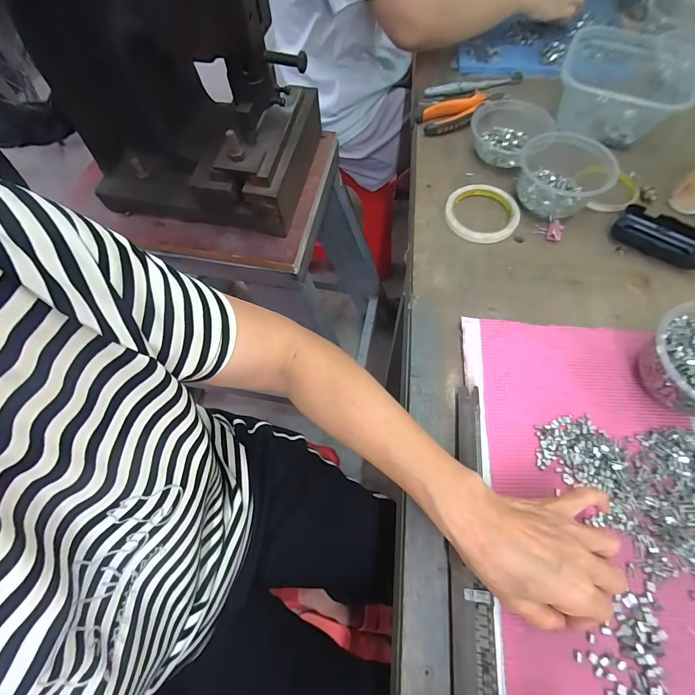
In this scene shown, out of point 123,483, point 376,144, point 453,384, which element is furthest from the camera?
point 376,144

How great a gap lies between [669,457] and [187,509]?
43.1 cm

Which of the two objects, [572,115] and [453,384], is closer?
[453,384]

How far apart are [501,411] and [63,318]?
364 mm

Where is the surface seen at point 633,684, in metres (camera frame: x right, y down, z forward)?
(0.217, 0.255, 0.267)

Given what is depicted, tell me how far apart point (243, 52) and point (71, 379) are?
0.41m

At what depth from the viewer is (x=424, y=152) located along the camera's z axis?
54.1 cm

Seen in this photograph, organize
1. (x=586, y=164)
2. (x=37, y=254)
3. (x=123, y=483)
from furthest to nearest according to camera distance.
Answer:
(x=586, y=164)
(x=123, y=483)
(x=37, y=254)

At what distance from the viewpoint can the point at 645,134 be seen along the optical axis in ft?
1.64

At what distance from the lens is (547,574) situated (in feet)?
0.78

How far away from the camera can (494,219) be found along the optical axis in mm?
475

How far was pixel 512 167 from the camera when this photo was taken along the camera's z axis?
510 millimetres

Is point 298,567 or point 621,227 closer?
point 621,227

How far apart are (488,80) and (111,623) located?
0.84 m

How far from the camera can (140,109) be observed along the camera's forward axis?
45.3cm

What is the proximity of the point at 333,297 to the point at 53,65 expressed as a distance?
0.88 meters

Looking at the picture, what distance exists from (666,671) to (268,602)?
1.406ft

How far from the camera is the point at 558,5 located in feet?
2.10

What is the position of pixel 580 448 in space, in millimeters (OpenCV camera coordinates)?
(224, 97, 340)

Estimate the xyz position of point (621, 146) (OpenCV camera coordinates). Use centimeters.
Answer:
(40.8, -29.9, 52.5)

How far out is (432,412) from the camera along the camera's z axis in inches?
14.85

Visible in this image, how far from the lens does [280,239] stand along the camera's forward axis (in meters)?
0.53

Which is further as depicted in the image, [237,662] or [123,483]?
[237,662]
